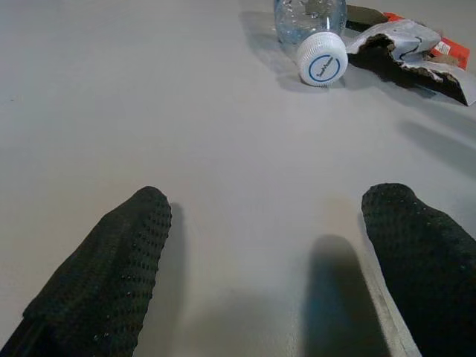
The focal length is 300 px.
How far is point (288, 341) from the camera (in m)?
0.08
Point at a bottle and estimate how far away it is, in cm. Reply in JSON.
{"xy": [309, 25], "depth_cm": 19.9}
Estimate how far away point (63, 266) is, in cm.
6.1
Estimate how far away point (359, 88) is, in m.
0.19
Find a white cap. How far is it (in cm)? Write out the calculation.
Location: (321, 57)
Endpoints: (316, 33), (327, 84)
Size in pixels = √((327 − 316)² + (84 − 33)²) = 52 px
Physical size ≈ 3.1 cm
Distance from the camera = focal length × physical size / size in pixels = 300 × 3.1 / 52 = 17.9 cm
